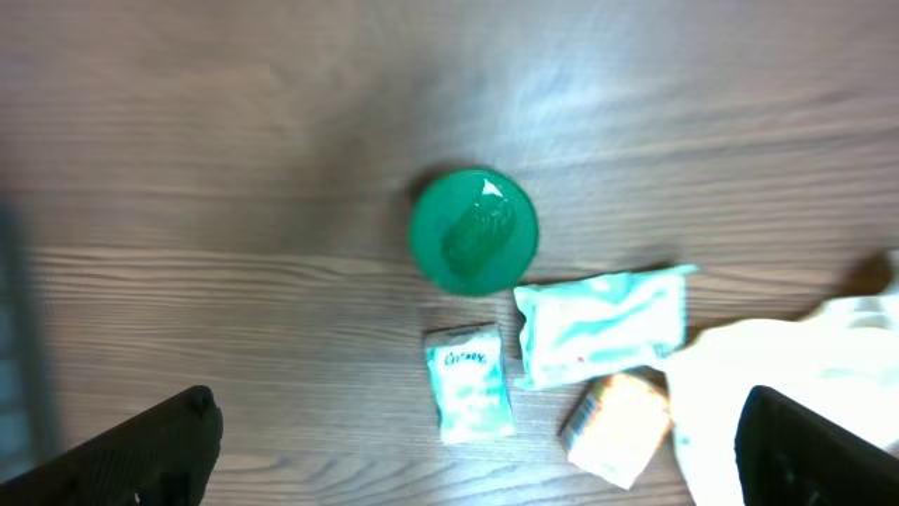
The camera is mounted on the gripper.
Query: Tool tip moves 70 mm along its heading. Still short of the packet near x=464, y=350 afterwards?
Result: yes
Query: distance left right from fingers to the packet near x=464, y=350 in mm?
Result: right: 9
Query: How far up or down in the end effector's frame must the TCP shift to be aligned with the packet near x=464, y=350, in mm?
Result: down: 116
